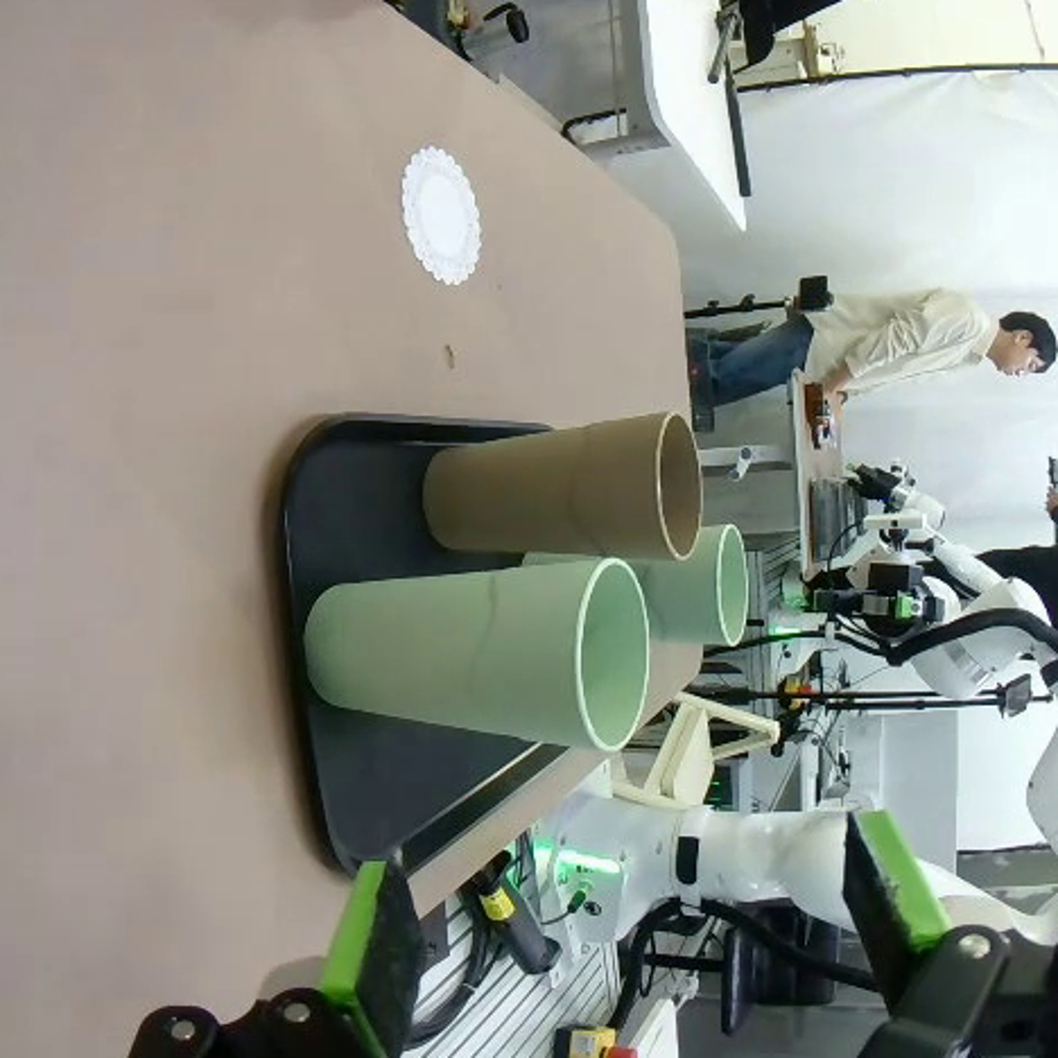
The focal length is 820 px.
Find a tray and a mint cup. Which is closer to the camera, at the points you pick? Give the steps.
Tray: at (394, 783), depth ≈ 45.7 cm
Mint cup: at (525, 652), depth ≈ 31.8 cm
Comparison: 31.8 < 45.7
Answer: mint cup
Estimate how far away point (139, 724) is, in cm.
27.9
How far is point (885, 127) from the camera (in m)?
2.528
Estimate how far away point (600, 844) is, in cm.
87.3
